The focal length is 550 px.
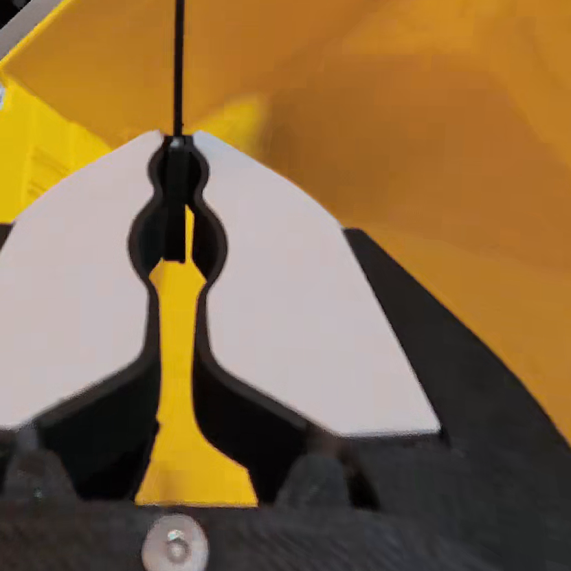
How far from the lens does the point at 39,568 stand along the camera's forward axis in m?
0.052

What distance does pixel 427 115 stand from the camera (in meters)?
0.235

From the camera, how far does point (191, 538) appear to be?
5.8 cm

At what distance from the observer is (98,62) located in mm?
267

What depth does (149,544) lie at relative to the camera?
5.6cm

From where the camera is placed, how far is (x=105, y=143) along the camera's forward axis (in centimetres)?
31.1

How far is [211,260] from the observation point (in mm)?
99

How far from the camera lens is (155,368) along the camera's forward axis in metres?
0.075

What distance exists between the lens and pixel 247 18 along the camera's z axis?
0.881 feet
